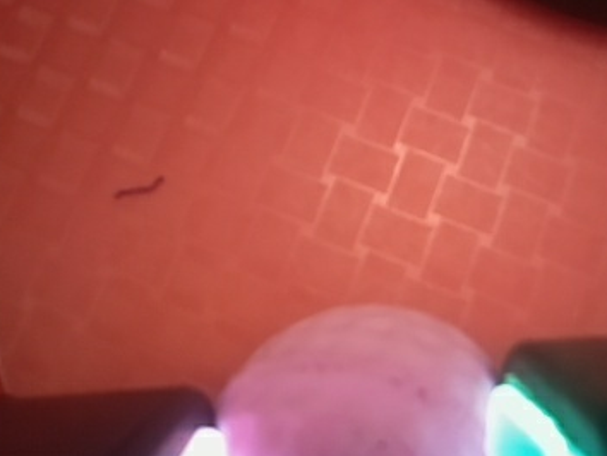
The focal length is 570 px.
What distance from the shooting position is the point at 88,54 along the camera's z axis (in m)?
0.091

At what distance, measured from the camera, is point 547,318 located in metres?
0.080

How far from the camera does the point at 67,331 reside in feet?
0.272

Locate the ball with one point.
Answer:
[360,450]

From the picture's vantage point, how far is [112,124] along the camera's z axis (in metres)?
0.089

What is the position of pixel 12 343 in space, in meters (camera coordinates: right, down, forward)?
(-0.042, 0.017, 0.083)

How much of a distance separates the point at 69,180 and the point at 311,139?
0.037 meters

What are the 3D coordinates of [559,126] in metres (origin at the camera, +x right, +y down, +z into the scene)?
(0.040, -0.016, 0.085)

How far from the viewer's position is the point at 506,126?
3.37 inches

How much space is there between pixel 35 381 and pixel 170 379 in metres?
0.019

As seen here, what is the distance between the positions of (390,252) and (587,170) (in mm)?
34

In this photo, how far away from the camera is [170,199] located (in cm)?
8.6

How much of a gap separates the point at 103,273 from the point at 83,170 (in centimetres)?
1.6

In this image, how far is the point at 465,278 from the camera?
0.267ft

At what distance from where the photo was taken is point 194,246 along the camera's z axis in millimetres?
84
